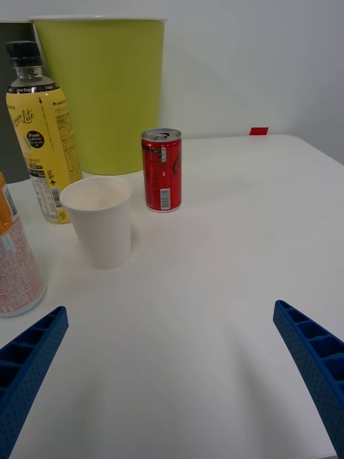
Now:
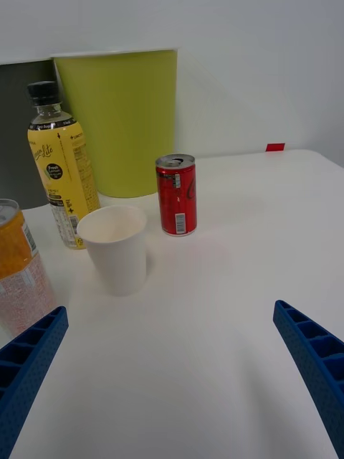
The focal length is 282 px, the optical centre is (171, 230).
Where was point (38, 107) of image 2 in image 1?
[17, 69]
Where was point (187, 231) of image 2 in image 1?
[172, 207]
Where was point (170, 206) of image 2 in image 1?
[155, 181]
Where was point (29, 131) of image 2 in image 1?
[8, 94]
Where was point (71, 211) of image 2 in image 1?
[53, 182]
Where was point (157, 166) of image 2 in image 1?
[143, 139]
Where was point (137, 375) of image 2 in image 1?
[122, 343]
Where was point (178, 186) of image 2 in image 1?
[163, 160]
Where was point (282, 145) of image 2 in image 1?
[266, 129]
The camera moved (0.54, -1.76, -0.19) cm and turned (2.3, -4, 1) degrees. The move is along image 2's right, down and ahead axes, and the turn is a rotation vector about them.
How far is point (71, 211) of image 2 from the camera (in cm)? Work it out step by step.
Same point in image 1: (53, 182)
Lens distortion: small
Without the rotation = (53, 182) rotated by (-2.3, 4, -1) degrees = (75, 197)
Disparity in y = 197 - 211 = -14 px
Pixels from centre = 197 - 230 = -33 px
Depth = (focal length × move down - pixels from centre × move ahead) / disparity = (282 × (-1.76) - (-33) × (-0.19)) / (-14) = (-496.32 - 6.27) / (-14) = -502.59 / (-14) = 35.9 cm
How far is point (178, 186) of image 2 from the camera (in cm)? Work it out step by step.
Same point in image 1: (163, 160)
Lens distortion: small
Without the rotation = (163, 160) rotated by (-2.3, 4, -1) degrees = (182, 172)
Disparity in y = 172 - 186 = -14 px
Pixels from centre = 172 - 230 = -58 px
Depth = (focal length × move down - pixels from centre × move ahead) / disparity = (282 × (-1.76) - (-58) × (-0.19)) / (-14) = (-496.32 - 11.02) / (-14) = -507.34 / (-14) = 36.2 cm
